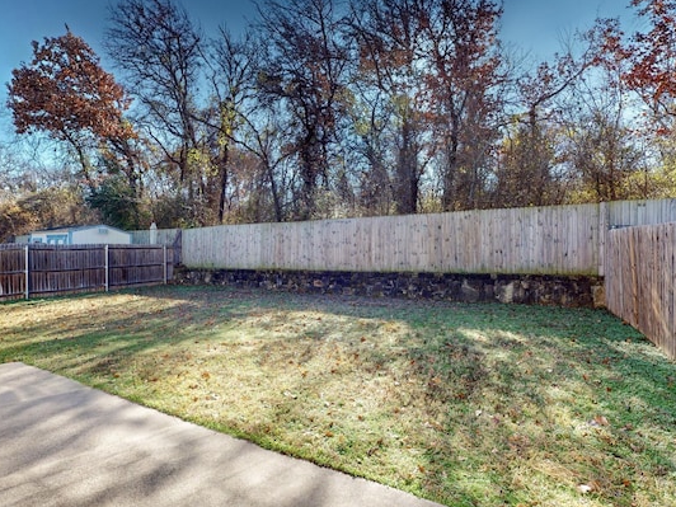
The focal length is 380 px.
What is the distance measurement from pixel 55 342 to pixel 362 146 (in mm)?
9411

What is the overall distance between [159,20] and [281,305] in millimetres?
12567

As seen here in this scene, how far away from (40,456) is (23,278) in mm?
8801

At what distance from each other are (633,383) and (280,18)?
42.0 feet

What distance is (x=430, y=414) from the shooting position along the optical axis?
2.63 meters

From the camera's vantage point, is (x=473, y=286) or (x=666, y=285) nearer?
(x=666, y=285)

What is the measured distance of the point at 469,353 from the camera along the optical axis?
412 cm

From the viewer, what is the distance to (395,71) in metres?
10.9

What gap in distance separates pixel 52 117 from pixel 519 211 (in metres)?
17.5

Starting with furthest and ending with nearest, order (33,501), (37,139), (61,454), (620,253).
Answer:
(37,139)
(620,253)
(61,454)
(33,501)

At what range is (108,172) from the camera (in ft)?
54.4

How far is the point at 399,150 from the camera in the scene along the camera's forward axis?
11.0 meters

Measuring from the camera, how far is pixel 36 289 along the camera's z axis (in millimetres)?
8882

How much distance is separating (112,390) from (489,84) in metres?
10.6

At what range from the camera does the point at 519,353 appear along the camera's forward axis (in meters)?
4.13

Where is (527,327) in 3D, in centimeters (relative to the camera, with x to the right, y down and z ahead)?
(265, 103, 549)

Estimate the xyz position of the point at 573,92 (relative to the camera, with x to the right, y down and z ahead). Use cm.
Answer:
(573, -394, 955)

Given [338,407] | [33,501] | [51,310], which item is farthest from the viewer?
[51,310]

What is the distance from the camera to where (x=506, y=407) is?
275 cm

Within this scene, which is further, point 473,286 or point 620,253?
point 473,286

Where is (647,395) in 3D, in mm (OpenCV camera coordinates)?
(2307, 1062, 2979)

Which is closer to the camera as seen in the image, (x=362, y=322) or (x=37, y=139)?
(x=362, y=322)

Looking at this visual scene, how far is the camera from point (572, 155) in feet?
29.7
